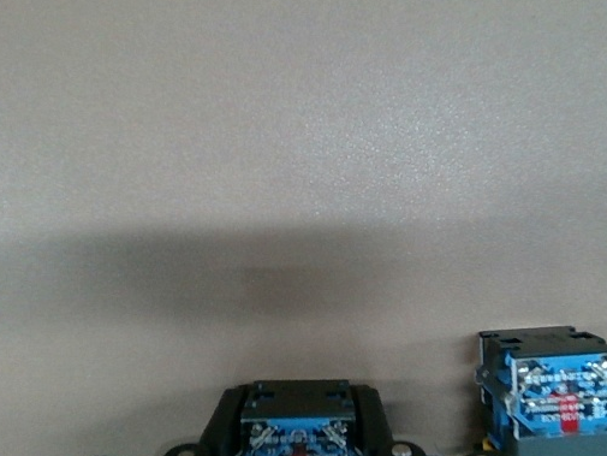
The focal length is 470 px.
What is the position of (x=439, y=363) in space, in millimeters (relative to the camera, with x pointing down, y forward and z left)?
(46, 152, -46)

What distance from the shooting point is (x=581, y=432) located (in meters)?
0.12

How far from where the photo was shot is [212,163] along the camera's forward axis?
0.15m

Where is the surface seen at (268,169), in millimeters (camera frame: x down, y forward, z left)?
(-19, 152, 11)

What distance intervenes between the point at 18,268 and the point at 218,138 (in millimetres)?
78

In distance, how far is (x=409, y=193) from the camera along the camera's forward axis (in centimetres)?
15.1

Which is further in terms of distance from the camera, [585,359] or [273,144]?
[273,144]

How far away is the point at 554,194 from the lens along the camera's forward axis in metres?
0.15

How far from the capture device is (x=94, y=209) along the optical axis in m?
0.15

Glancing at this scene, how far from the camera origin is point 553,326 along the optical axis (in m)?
0.15

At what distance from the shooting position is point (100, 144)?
0.504ft

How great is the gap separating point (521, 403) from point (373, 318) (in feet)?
0.17

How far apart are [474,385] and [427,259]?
0.05 m

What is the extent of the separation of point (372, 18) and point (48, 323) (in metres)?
0.14

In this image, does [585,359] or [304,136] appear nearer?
[585,359]

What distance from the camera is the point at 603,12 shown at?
0.478ft

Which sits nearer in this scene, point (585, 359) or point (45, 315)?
point (585, 359)

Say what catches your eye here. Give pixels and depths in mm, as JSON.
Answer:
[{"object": "button", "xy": [301, 446], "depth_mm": 133}]
